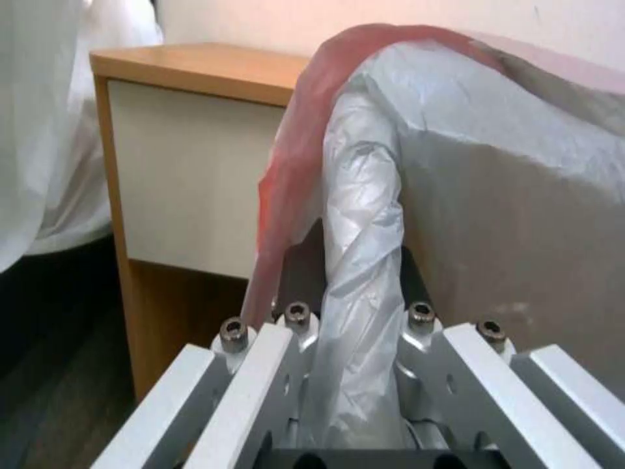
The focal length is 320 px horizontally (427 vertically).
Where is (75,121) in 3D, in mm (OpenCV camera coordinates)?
(-252, -89, 336)

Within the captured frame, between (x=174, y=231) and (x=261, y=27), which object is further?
(x=261, y=27)

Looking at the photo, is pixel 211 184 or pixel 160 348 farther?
pixel 160 348

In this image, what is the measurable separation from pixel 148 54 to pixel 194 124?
0.089 meters

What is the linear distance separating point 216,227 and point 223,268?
0.037 metres

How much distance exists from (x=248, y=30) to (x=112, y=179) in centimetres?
34.8

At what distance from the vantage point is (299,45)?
0.569 metres

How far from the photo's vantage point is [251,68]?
1.129 ft

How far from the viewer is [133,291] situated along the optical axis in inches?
14.28

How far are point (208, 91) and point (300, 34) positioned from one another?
13.57 inches

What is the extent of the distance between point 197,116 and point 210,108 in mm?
14

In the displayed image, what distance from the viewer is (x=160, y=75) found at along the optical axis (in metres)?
0.271

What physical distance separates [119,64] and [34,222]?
0.125m

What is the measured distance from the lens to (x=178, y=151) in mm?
304

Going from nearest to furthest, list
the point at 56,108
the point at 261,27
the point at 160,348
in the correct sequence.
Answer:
the point at 56,108, the point at 160,348, the point at 261,27

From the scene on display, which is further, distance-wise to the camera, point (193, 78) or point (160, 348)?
point (160, 348)

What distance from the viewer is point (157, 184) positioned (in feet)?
1.042

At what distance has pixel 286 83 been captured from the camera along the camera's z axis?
28.8cm

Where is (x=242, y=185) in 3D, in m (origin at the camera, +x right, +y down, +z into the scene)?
(-0.069, -0.035, 0.313)

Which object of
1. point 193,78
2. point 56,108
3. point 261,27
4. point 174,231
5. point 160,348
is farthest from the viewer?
point 261,27

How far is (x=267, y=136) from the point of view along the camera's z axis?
0.293 metres

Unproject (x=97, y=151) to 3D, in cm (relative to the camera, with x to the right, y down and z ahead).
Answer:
(-25.2, -7.2, 37.1)

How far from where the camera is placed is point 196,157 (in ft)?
1.001
